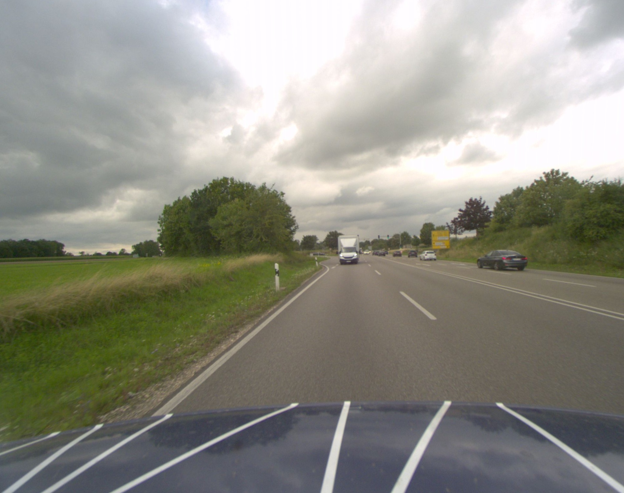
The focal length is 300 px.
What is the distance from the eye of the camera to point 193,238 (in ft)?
171

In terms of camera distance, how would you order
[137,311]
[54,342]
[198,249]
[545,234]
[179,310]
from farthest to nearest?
[198,249]
[545,234]
[179,310]
[137,311]
[54,342]

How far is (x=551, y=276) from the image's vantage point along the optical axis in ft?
48.8

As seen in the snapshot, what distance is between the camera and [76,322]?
684cm

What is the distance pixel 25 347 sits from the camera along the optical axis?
18.3ft

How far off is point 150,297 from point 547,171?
47016 millimetres

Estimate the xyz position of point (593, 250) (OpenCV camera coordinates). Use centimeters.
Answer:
(2053, 24, 1920)

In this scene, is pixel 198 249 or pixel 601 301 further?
pixel 198 249

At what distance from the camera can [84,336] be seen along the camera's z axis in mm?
6530

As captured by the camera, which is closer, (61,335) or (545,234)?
(61,335)

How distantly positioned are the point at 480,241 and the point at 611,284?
3638 cm

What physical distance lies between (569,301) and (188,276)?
42.0ft

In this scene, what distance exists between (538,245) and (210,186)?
39.5 metres

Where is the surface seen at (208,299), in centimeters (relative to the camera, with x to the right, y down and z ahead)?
(-345, 183, 1060)

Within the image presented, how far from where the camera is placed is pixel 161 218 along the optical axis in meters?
66.9

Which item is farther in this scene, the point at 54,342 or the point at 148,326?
the point at 148,326

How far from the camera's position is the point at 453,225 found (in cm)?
6743

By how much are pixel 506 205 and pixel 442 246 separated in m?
14.7

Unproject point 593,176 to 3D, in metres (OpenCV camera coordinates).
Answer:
(32.49, -8.09, 30.65)

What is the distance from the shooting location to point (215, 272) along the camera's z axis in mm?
14748

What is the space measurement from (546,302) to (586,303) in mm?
1036

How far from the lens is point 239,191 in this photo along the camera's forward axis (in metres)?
40.0

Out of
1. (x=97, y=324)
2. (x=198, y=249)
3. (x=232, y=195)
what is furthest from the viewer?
(x=198, y=249)
